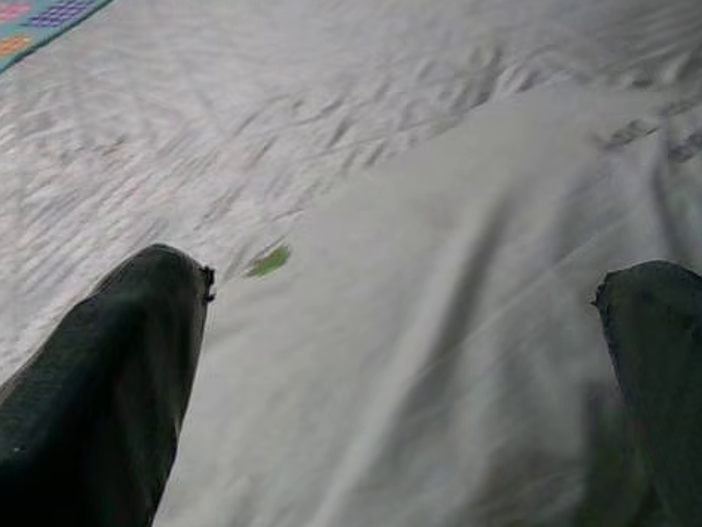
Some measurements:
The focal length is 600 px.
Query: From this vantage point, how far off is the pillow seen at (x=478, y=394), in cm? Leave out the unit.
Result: 30.7
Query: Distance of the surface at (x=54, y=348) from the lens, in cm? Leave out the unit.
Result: 6.8
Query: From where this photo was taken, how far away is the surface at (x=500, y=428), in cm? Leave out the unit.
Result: 29.7
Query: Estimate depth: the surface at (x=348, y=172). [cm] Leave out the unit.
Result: 73.6
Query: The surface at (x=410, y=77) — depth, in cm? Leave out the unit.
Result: 88.8
